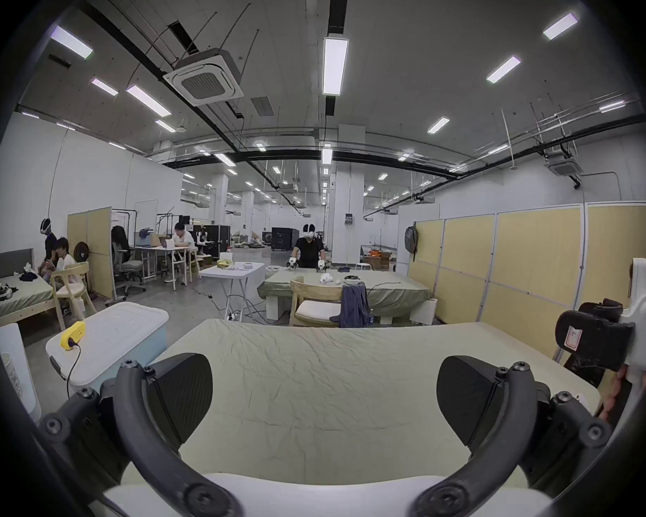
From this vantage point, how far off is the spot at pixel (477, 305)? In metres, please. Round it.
Estimated at 1.63 m.
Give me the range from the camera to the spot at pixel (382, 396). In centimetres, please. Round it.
It's 60 cm away.
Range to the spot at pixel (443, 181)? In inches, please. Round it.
It's 309 in away.
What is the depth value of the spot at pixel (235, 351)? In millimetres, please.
I'd say 828 mm.
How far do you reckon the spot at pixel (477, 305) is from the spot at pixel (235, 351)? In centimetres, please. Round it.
Around 215 cm.
